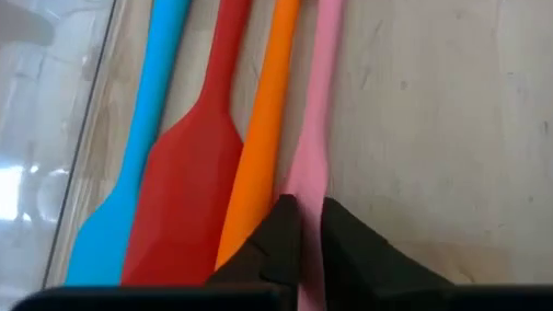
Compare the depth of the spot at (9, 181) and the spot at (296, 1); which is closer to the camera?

the spot at (296, 1)

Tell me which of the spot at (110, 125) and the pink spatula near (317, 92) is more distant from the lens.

the spot at (110, 125)

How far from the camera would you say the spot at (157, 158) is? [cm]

11.8cm

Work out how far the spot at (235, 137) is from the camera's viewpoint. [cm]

11.7cm

